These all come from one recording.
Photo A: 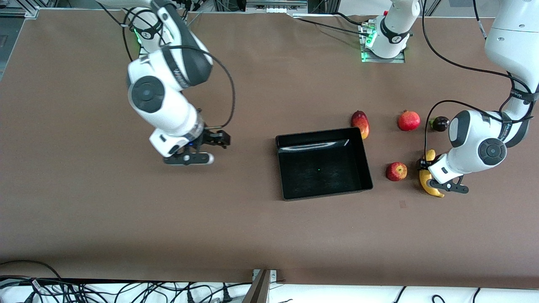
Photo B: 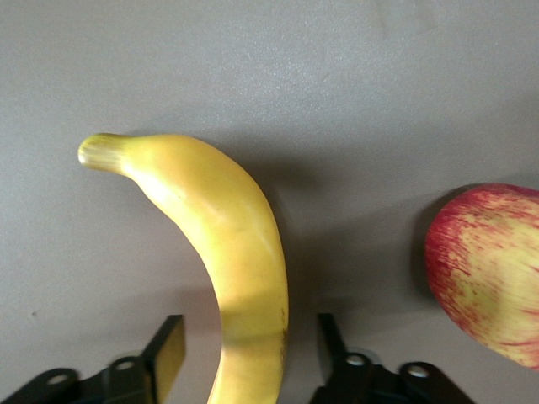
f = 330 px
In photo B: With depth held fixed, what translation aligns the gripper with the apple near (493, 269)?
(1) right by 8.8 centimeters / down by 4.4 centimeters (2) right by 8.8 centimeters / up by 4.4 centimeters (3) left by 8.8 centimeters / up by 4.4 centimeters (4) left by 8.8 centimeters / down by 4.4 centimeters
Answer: (2) right by 8.8 centimeters / up by 4.4 centimeters
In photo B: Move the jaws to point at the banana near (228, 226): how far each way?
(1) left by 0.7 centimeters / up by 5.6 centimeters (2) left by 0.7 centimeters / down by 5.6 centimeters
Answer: (1) left by 0.7 centimeters / up by 5.6 centimeters
